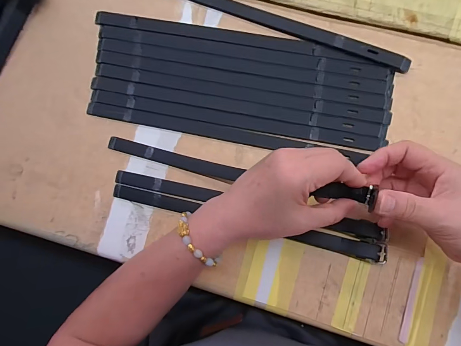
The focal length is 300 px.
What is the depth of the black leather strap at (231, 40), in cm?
35.7
